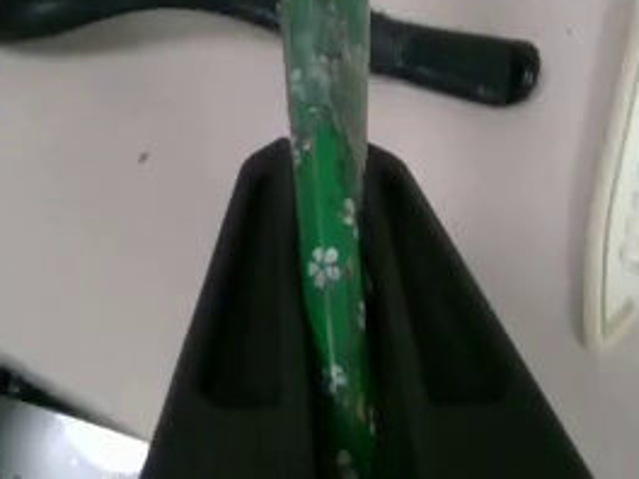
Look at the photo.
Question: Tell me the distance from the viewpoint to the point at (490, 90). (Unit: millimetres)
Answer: Roughly 209 mm

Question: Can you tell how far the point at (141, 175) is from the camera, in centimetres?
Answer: Roughly 21.2 cm

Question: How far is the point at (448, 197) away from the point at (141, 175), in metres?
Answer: Roughly 0.083 m

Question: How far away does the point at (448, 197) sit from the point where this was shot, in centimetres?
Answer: Roughly 21.1 cm

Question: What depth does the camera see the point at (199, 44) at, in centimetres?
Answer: Roughly 21.9 cm

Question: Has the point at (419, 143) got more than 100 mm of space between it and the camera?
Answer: Yes

